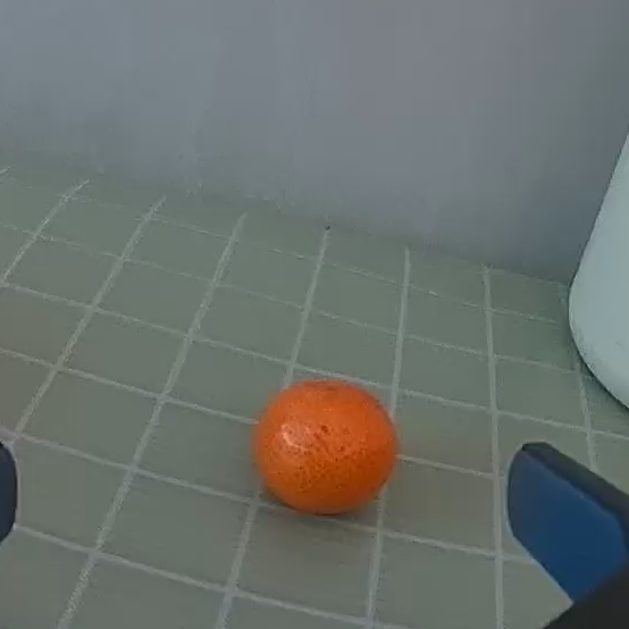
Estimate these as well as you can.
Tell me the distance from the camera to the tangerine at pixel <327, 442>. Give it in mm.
226
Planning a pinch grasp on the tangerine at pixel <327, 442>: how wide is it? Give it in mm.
40
